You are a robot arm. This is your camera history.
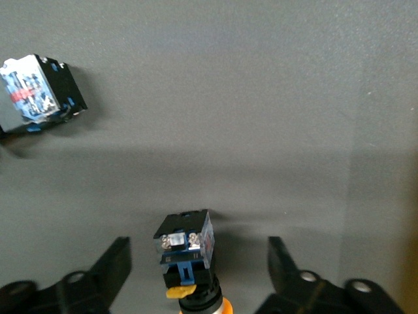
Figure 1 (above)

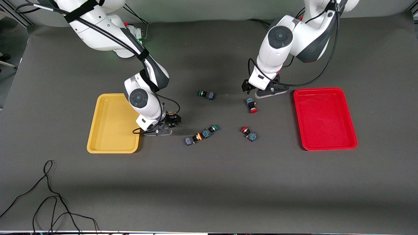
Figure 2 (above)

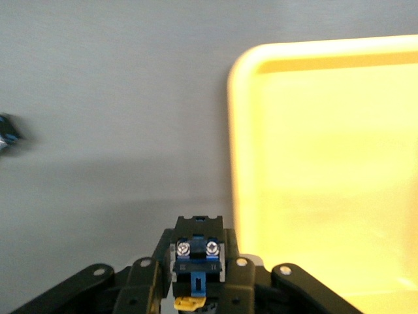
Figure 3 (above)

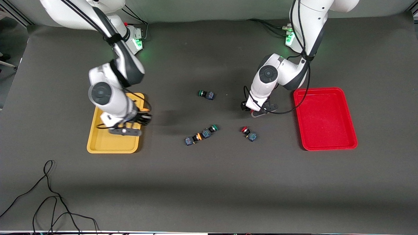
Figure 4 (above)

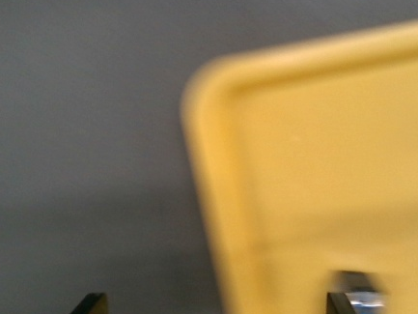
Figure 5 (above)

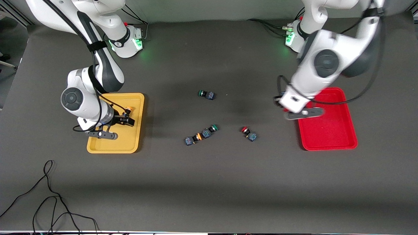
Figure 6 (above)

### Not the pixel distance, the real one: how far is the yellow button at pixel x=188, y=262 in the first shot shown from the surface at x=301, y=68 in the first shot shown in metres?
0.134 metres

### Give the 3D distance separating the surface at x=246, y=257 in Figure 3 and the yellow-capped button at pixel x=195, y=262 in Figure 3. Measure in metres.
0.024 metres

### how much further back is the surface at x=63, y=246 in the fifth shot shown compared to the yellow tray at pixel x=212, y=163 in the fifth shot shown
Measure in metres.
0.058 metres

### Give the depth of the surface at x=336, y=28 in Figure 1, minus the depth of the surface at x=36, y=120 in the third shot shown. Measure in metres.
-0.123 metres

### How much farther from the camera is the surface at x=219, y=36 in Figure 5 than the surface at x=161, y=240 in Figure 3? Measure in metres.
0.126 metres

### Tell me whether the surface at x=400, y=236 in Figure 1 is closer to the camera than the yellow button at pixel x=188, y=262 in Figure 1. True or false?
false

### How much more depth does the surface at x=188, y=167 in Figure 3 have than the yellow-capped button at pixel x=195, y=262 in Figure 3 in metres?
0.171 metres

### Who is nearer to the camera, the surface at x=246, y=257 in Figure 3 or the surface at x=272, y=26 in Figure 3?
the surface at x=246, y=257 in Figure 3

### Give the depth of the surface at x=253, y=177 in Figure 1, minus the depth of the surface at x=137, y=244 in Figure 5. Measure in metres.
-0.136 metres

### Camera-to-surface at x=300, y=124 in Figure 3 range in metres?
0.276 metres

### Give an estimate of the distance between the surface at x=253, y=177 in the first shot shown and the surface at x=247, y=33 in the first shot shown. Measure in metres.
0.092 metres

